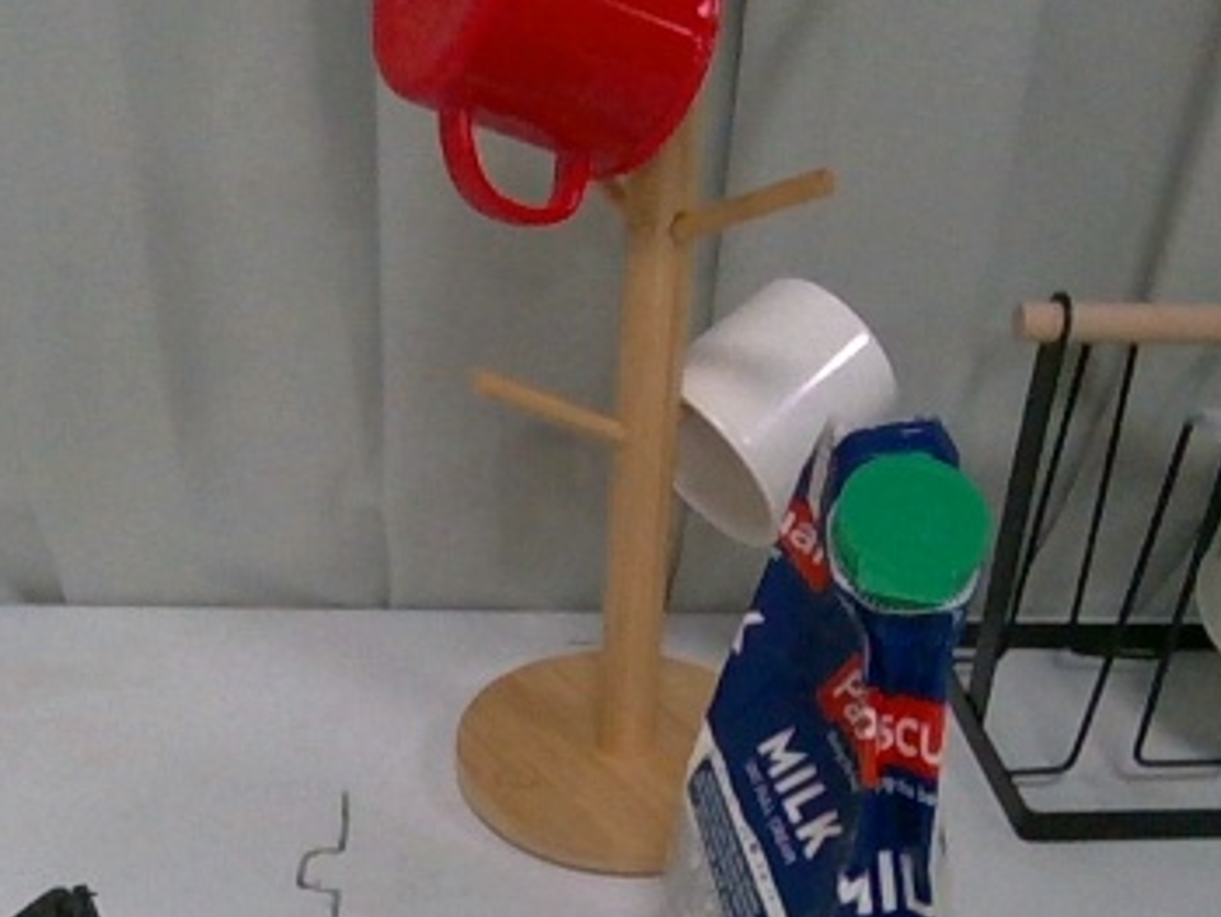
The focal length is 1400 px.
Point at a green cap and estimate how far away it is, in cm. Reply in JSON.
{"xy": [912, 521], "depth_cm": 27.9}
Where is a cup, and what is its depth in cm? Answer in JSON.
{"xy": [545, 5], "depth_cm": 34.8}
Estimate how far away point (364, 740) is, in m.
0.546
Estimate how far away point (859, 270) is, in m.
0.516
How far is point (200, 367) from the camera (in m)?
0.544
